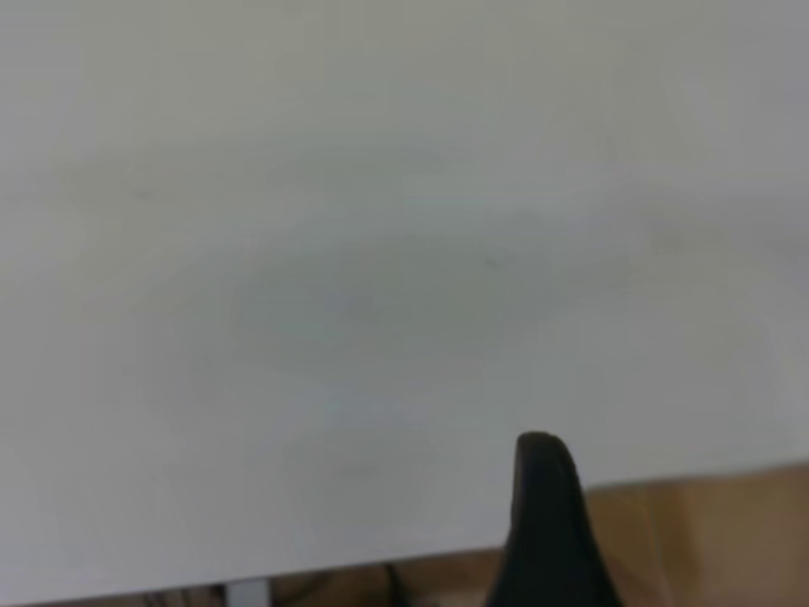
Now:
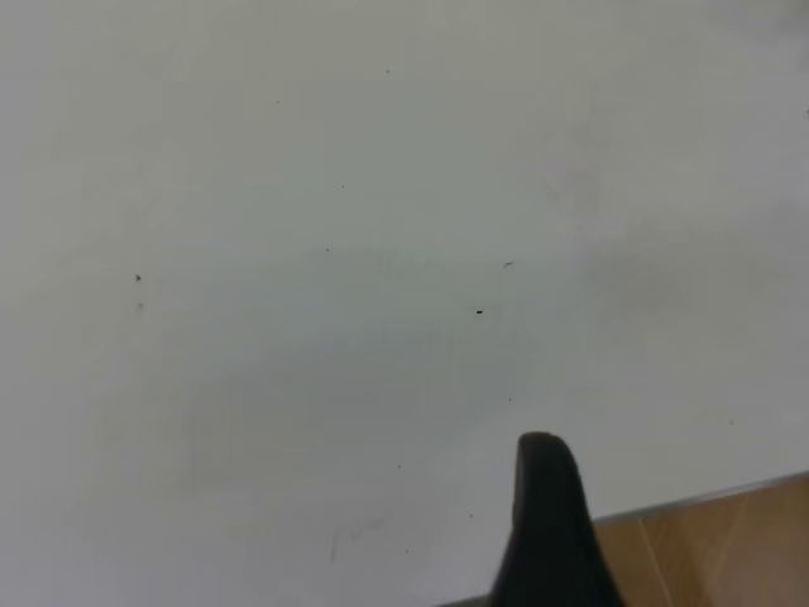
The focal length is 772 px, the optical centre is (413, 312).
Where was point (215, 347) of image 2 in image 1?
[211, 273]
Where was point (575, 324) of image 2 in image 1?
[581, 282]
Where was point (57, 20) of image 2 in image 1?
out of view
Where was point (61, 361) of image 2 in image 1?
[54, 274]
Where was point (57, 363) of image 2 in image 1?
[50, 276]
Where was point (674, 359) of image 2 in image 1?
[677, 328]
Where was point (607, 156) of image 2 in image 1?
[635, 105]
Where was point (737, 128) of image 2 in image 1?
[775, 87]
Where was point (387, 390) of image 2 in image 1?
[382, 333]
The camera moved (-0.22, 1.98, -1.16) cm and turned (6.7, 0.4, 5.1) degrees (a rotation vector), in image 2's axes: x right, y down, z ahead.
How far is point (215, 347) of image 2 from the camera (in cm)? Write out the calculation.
Match in image 1: (211, 273)
Lens distortion: small
Without the rotation = (211, 273) rotated by (-6.7, -0.4, -5.1) degrees = (206, 382)
Shift in y = 382 - 347 = 35 px
Pixels from centre = 382 - 312 = 70 px
Depth = (focal length * move down - pixels from centre * move ahead) / shift = (772 * 1.98 - 70 * (-1.16)) / 35 = (1528.56 - (-81.2)) / 35 = 1609.76 / 35 = 46.0 cm
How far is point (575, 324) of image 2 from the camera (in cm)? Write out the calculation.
Match in image 1: (581, 282)
Lens distortion: small
Without the rotation = (581, 282) rotated by (-6.7, -0.4, -5.1) degrees = (576, 358)
Shift in y = 358 - 324 = 34 px
Pixels from centre = 358 - 312 = 46 px
Depth = (focal length * move down - pixels from centre * move ahead) / shift = (772 * 1.98 - 46 * (-1.16)) / 34 = (1528.56 - (-53.36)) / 34 = 1581.92 / 34 = 46.5 cm
